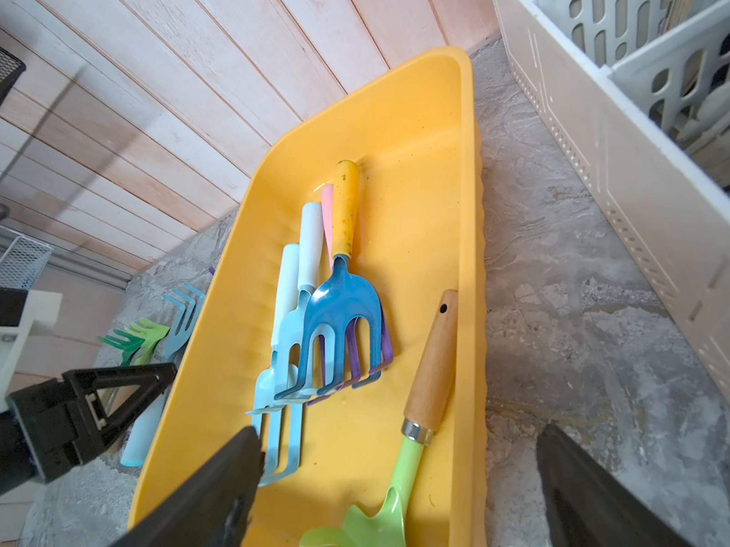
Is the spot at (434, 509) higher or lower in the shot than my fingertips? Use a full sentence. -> In the shot, the spot at (434, 509) appears lower than the fingertips.
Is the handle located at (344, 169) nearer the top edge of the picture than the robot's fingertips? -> Yes.
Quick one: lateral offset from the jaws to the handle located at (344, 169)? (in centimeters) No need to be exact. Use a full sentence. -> Taken left-right from the claw, the handle located at (344, 169) is located 6 cm to the left.
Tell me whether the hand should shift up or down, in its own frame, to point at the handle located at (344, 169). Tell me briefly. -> Shift up.
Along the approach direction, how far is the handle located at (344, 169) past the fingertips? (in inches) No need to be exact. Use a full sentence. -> Along the gripper's pointing direction, the handle located at (344, 169) lies ahead of the fingertips by 10 in.
